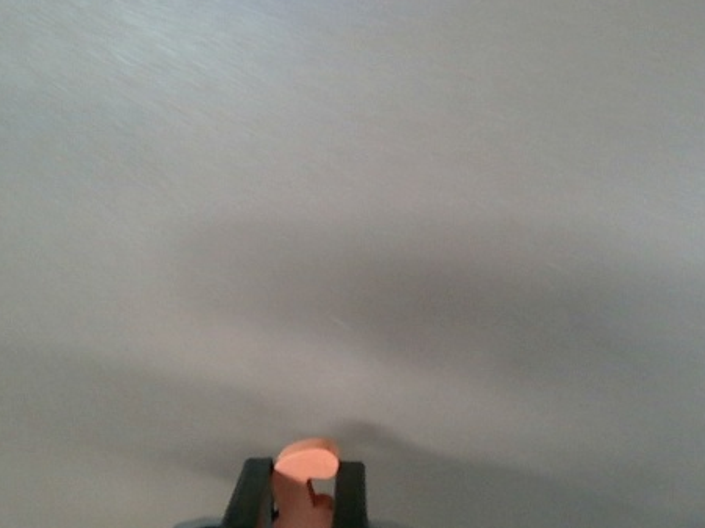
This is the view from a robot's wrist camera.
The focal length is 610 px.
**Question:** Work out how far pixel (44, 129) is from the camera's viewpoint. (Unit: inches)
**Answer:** It's 7.0 in away.

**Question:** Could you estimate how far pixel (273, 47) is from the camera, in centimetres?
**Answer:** It's roughly 17.2 cm from the lens.

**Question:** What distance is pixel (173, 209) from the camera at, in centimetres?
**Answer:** The camera is 18.0 cm from pixel (173, 209).

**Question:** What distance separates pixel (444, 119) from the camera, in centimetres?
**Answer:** It's about 17.3 cm away.

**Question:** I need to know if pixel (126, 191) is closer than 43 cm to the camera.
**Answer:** Yep

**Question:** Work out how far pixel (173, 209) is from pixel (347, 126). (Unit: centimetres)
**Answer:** They're about 5.7 cm apart.

